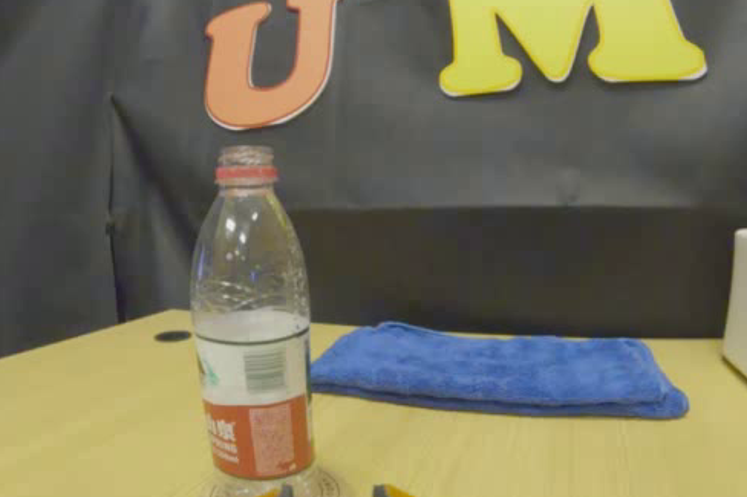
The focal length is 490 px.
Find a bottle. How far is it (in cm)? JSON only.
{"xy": [250, 268], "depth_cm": 21.8}
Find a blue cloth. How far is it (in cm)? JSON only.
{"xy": [536, 375], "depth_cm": 40.3}
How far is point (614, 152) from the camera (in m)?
0.510
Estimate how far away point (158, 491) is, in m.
0.266
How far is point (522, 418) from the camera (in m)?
0.364
